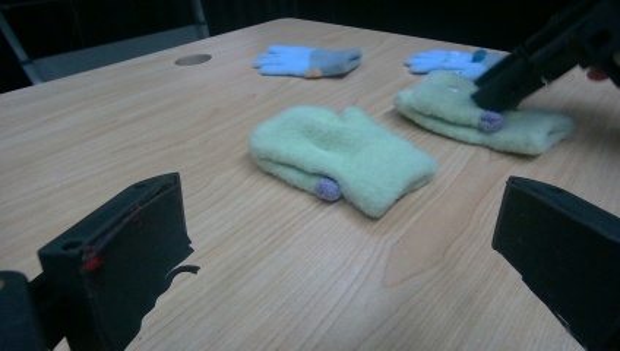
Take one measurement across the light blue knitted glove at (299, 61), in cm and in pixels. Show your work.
Physical size ≈ 12.8 cm
Edge pixels: (256, 59), (359, 64)
Size in pixels = √((359 - 256)² + (64 - 59)²) = 103 px
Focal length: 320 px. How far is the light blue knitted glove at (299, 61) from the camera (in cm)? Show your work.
Distance = focal length · physical size / size in pixels = 320 · 12.8 / 103 = 39.8 cm
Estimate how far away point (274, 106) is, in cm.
29.9
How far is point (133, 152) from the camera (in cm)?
24.8
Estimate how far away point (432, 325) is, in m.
0.13
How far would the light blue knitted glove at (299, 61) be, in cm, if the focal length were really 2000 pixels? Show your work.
Distance = focal length · physical size / size in pixels = 2000 · 12.8 / 103 = 248.5 cm
